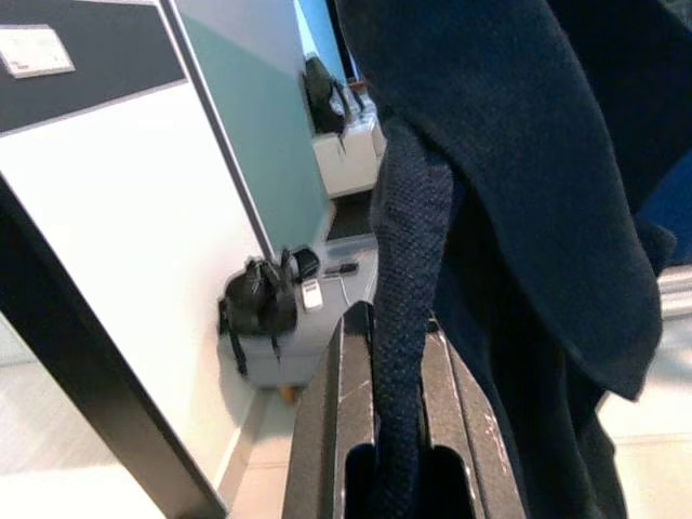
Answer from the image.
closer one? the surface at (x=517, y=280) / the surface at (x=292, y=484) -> The surface at (x=292, y=484), by the look of it.
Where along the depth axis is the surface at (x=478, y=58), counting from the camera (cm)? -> Around 8.9 cm.
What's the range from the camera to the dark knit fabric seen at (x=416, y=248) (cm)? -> Approximately 7.5 cm.
